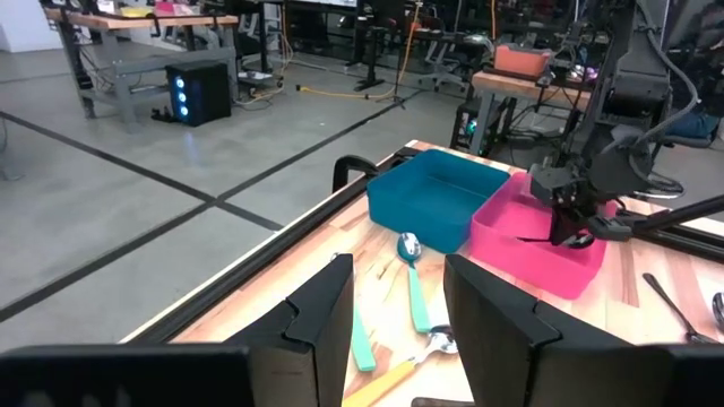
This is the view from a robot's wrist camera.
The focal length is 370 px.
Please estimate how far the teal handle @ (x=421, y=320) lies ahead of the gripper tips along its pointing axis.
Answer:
286 mm.
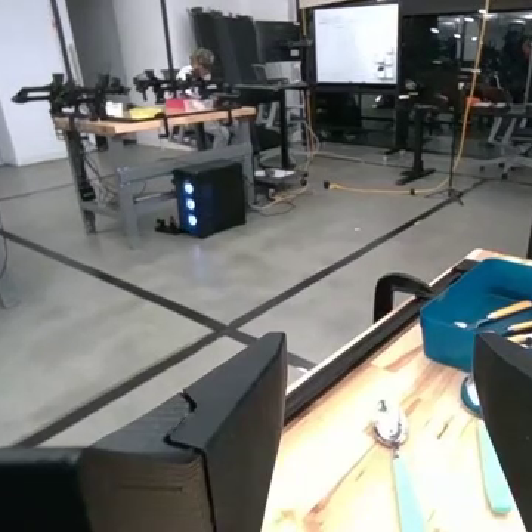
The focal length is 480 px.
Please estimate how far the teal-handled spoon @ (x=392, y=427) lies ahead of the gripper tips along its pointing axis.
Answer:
330 mm.
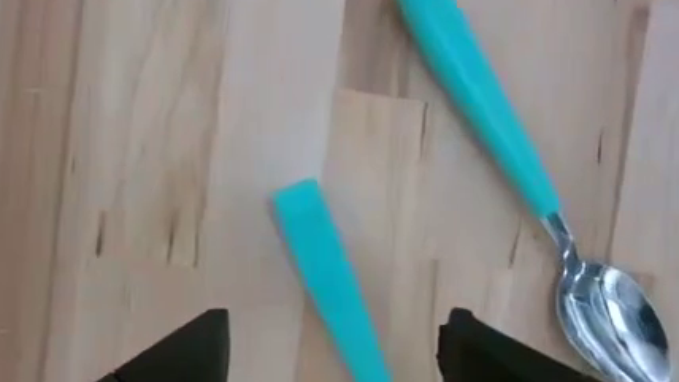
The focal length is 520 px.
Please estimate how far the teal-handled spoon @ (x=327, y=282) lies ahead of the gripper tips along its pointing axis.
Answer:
85 mm.
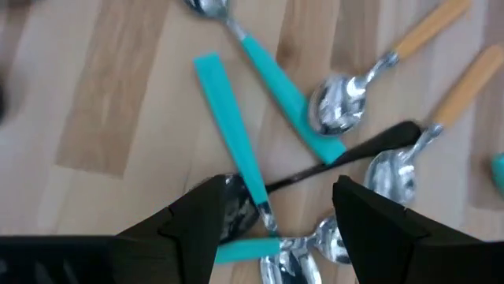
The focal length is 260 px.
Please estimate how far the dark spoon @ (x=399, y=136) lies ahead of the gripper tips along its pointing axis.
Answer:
91 mm.
